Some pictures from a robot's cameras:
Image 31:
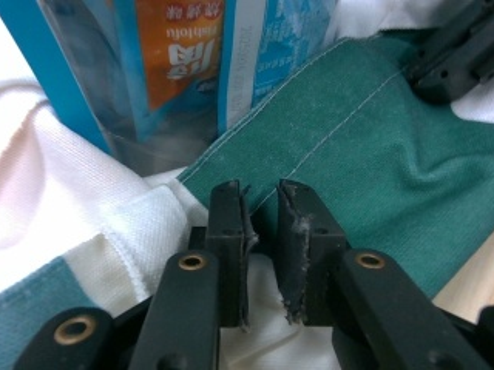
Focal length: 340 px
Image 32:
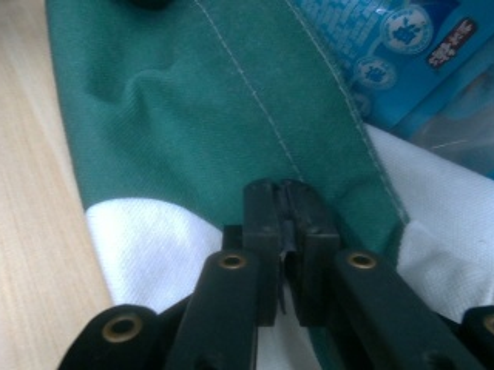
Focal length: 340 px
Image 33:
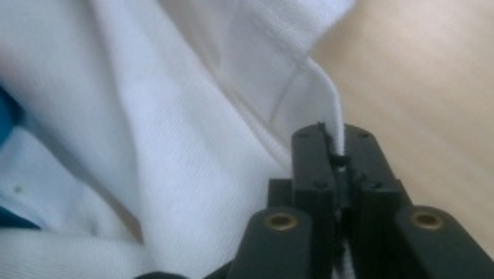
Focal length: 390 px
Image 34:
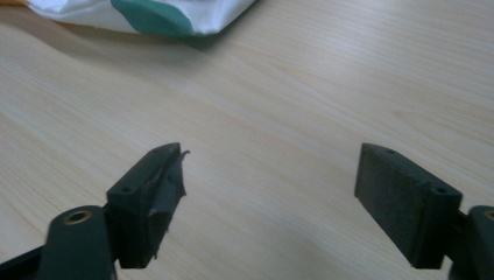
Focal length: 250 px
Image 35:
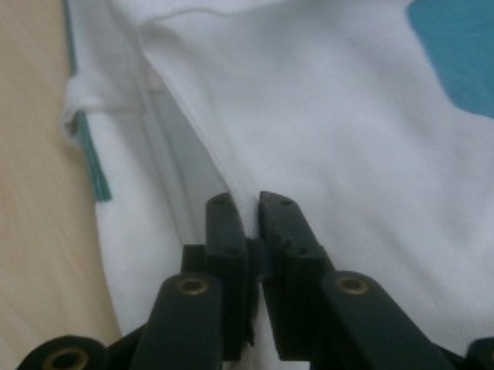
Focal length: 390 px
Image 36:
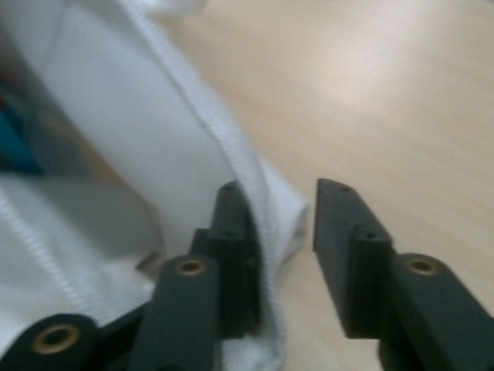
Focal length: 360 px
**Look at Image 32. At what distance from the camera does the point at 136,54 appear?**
About 15.1 cm from the camera.

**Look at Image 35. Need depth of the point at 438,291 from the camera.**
It's 14.2 cm away.

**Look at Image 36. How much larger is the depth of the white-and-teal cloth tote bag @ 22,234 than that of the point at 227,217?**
About 5.2 cm.

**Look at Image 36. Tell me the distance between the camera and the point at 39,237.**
Close to 14.0 cm.

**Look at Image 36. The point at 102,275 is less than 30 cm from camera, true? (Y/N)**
Y.

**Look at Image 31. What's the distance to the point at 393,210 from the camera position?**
Around 13.5 cm.

